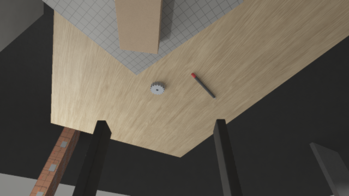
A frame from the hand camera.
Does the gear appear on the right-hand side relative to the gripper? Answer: No.
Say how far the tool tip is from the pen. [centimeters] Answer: 44 cm.
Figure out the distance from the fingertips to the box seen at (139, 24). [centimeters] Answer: 31 cm.
